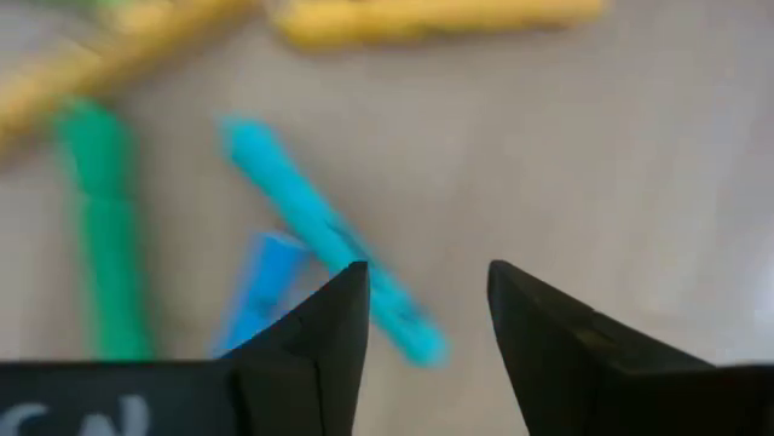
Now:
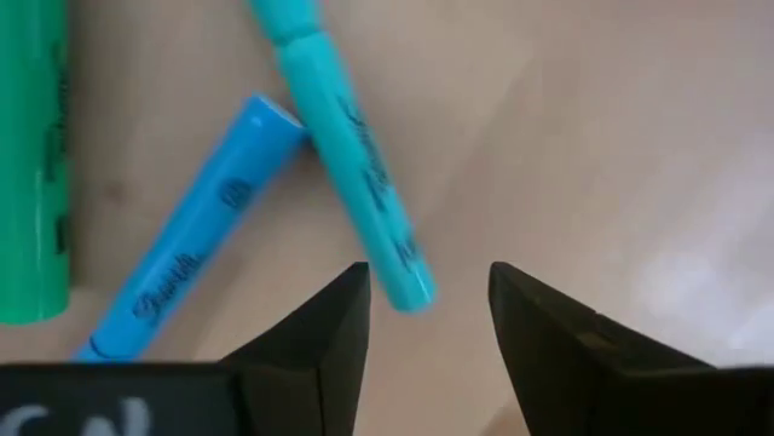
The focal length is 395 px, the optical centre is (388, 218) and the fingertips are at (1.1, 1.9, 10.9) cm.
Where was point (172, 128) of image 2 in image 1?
[211, 269]
